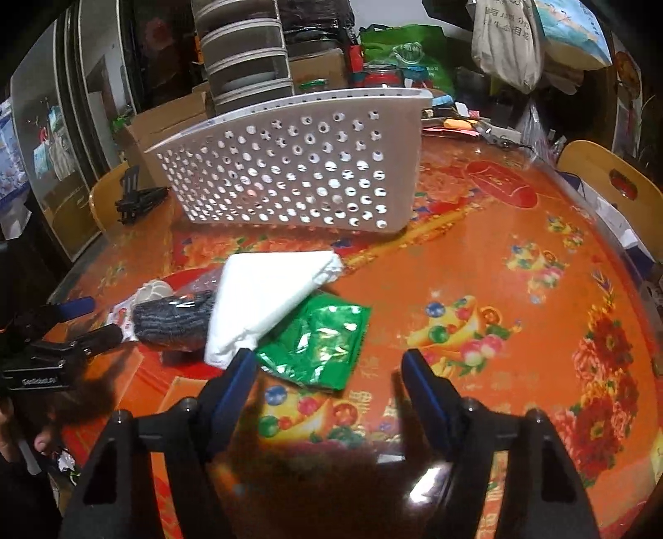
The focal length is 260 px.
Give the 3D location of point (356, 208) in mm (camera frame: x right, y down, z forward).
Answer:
(23, -63, 203)

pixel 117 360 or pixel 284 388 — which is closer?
pixel 284 388

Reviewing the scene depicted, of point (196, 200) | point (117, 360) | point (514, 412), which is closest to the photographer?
point (514, 412)

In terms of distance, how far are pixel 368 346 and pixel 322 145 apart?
14.1 centimetres

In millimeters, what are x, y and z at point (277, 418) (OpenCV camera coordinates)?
(-29, 76, 129)

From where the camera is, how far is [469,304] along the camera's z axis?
0.163 metres

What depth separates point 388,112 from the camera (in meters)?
0.131

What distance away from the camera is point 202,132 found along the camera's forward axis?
173 millimetres

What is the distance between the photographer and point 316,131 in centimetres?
15.5

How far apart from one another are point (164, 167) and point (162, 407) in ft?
0.800

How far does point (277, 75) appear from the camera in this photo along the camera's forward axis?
1.672 feet

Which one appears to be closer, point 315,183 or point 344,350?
point 344,350

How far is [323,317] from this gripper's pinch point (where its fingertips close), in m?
0.030

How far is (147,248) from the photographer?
297 mm

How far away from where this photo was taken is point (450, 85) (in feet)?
2.416

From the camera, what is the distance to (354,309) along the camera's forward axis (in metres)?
0.157

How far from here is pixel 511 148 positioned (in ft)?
1.376

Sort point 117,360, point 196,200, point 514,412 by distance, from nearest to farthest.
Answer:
point 514,412 → point 117,360 → point 196,200

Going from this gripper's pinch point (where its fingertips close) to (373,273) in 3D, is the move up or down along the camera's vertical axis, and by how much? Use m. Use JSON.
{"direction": "up", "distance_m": 0.045}

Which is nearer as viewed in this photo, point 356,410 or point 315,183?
point 356,410

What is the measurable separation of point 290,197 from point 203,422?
0.188 m

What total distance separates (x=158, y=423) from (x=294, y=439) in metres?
0.079

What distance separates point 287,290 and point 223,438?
0.091m

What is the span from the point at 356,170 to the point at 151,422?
0.623 feet

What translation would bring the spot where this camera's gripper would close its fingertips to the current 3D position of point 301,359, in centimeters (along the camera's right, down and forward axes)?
(-1.6, 0.6, 1.0)

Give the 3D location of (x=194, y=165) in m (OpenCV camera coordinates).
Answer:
(-0.132, -0.118, 0.208)

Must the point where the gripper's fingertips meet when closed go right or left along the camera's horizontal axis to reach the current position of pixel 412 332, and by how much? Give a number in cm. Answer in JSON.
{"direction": "right", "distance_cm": 5.3}
